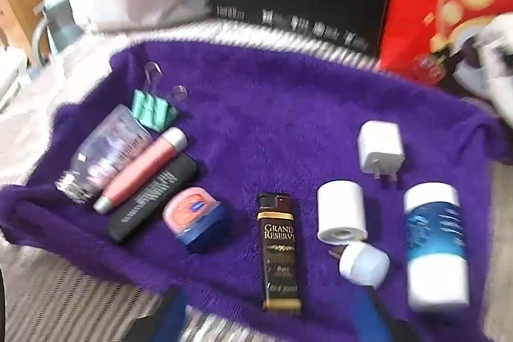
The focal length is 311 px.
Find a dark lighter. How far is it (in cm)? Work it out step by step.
Position in the image: (278, 253)
Edge pixels: (259, 254), (296, 251)
Size in the image = sqrt((296 - 259)^2 + (254 - 251)^2) = 37 px
Real size: about 2.2 cm
Distance from the camera = focal length * real size / size in the image = 311 * 2.2 / 37 = 18.5 cm
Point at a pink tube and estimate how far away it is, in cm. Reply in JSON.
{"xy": [145, 169], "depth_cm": 21.6}
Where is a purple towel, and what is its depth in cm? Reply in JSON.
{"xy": [266, 129], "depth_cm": 24.3}
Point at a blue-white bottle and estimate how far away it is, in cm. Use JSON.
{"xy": [435, 245], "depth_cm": 15.8}
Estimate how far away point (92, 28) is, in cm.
34.6
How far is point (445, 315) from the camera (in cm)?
15.5
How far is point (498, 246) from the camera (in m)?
0.19
